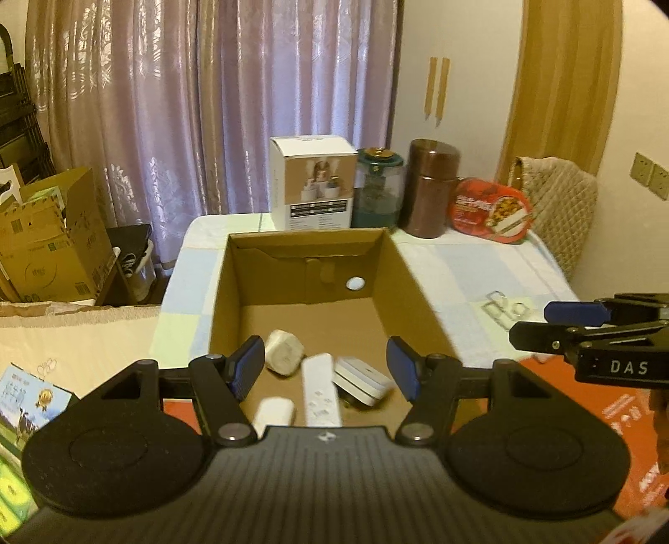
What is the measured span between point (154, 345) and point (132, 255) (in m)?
1.112

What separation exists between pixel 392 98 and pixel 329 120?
32.2 cm

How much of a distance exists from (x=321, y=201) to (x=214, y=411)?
1.686ft

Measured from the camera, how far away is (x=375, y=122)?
139.8 cm

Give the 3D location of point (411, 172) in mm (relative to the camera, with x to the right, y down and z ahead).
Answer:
(172, -193, 606)

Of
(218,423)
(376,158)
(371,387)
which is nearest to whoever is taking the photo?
(218,423)

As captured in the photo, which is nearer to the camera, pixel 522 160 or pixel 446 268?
pixel 446 268

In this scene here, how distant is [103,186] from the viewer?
4.264ft

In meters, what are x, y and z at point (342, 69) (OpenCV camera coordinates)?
(0.068, -0.866, 1.184)

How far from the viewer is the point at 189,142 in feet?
4.260

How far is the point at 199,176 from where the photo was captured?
139.4 cm

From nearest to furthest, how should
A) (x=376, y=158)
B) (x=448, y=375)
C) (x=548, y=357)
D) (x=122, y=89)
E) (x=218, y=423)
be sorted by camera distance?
(x=218, y=423) → (x=448, y=375) → (x=548, y=357) → (x=376, y=158) → (x=122, y=89)

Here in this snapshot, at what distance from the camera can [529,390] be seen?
72 millimetres

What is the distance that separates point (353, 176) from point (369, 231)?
17.5cm

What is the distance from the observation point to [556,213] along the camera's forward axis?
74.5 cm

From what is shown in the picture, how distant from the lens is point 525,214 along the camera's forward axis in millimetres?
619

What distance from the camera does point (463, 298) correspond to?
511 mm

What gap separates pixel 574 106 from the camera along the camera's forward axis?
1.988 ft

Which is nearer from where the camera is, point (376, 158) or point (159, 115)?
point (376, 158)

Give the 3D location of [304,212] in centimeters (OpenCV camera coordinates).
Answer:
(-4.2, -9.7, 56.1)

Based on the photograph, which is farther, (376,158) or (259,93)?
(259,93)

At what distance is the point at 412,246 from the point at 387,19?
45.61 inches

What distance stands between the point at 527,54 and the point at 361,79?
0.908 m
